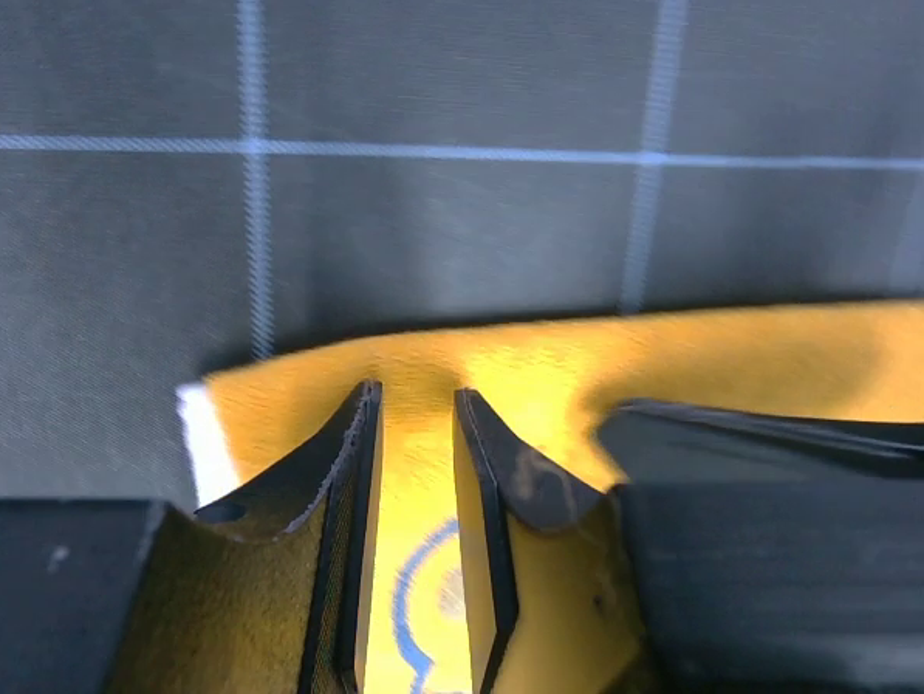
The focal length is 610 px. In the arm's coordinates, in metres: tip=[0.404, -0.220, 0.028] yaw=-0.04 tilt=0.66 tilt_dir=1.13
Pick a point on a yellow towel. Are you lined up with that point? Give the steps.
Yellow towel: pixel (847, 360)
Going straight down, the gripper lands at: (408, 389)
Gap right in the image ≈ 0.147 m
Gap up in the image ≈ -0.005 m, after correcting for the viewing angle (in raw pixels, the point is above the landing spot)
Image right, in the arm's axes = (cos(yaw), sin(yaw)) = (cos(-0.04), sin(-0.04)) = (0.999, -0.040)
Image up, in the arm's axes = (-sin(yaw), cos(yaw)) = (0.040, 0.999)
Move = gap right · image right + gap up · image up = 0.147 · (0.999, -0.040) + (-0.005) · (0.040, 0.999) = (0.147, -0.011) m
Target = tip + move = (0.404, -0.220) + (0.147, -0.011) = (0.551, -0.231) m
Distance to move = √(0.147² + (-0.011)²) = 0.147 m
Lined up (within 0.02 m)? 0.147 ≥ 0.02, so no
